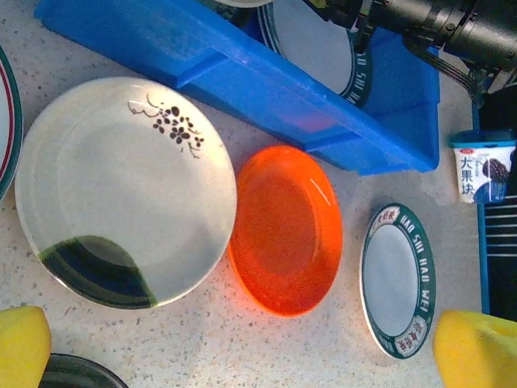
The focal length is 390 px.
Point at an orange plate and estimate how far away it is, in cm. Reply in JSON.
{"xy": [285, 231], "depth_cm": 36.2}
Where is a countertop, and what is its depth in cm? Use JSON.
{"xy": [215, 349], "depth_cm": 30.0}
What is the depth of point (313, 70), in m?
0.404
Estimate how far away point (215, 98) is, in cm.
30.9
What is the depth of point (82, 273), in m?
0.230
